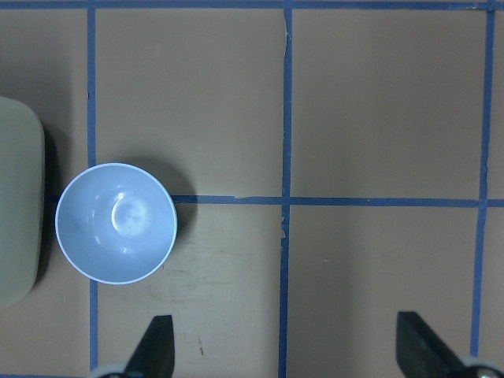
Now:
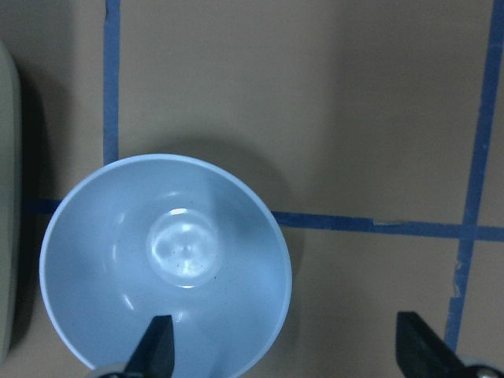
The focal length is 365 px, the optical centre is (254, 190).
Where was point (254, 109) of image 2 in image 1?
[163, 141]
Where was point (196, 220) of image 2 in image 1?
[137, 197]
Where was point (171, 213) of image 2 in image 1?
[124, 194]
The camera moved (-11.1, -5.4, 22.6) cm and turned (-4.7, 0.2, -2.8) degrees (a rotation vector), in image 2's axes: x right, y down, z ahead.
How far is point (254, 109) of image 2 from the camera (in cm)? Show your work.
In image 1: (163, 141)
Lens distortion: small
With the camera's turn undone = (163, 141) rotated by (4.7, -0.2, 2.8) degrees = (164, 106)
Disparity in x = 164 - 254 = -90 px
Pixels from centre = 164 - 254 = -90 px
Depth = (focal length * move right - pixels from centre * move ahead) / disparity = (365 * (-11.1) - (-90) * 22.6) / (-90) = (-4051.5 - (-2034)) / (-90) = -2017.5 / (-90) = 22.4 cm
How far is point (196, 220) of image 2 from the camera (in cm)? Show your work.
In image 1: (137, 197)
Lens distortion: small
With the camera's turn undone = (137, 197) rotated by (4.7, -0.2, 2.8) degrees = (136, 161)
Disparity in x = 136 - 196 = -60 px
Pixels from centre = 136 - 254 = -118 px
Depth = (focal length * move right - pixels from centre * move ahead) / disparity = (365 * (-11.1) - (-118) * 22.6) / (-60) = (-4051.5 - (-2666.8)) / (-60) = -1384.7 / (-60) = 23.1 cm
